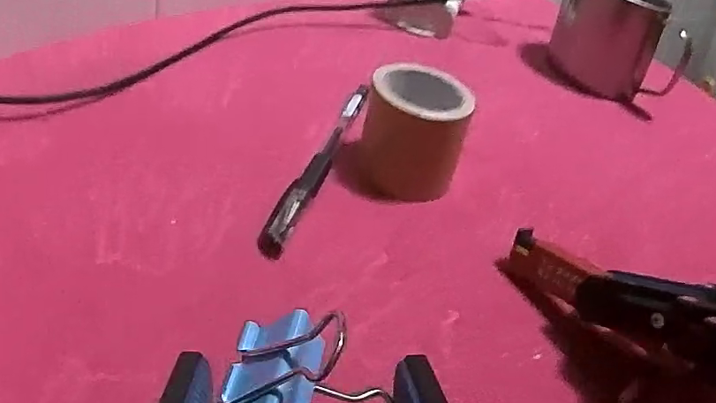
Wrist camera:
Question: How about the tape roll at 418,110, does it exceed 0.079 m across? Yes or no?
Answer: no

